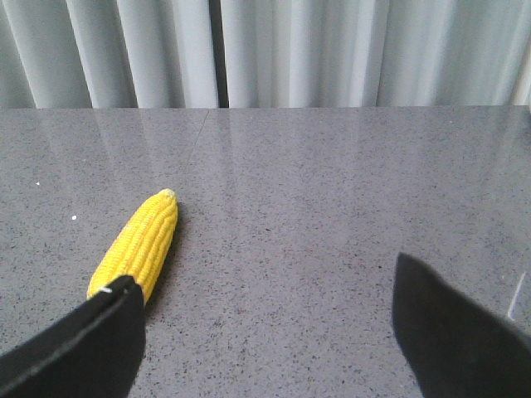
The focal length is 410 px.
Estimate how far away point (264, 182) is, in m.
0.543
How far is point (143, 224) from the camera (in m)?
0.397
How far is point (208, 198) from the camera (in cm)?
51.5
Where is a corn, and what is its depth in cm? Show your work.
Location: (137, 253)
Opposite edges: (116, 238), (163, 258)
Size in pixels = sqrt((163 - 116)^2 + (258 - 238)^2) = 51 px
Real size: about 4.6 cm
Distance from the camera = focal length * real size / size in pixels = 410 * 4.6 / 51 = 37.0 cm
